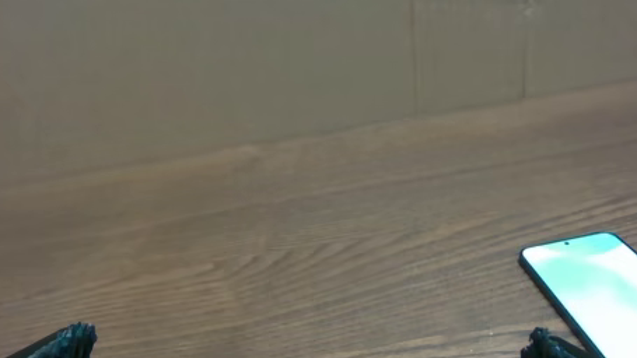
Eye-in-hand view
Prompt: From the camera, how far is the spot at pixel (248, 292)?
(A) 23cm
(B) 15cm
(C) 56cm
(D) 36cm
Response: D

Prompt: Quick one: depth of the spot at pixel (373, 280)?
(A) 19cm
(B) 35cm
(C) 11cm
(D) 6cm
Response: B

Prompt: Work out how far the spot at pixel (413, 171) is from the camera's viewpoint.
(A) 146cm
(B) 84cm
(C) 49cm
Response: C

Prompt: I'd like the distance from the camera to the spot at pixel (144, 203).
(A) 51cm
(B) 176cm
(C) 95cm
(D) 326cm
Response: A

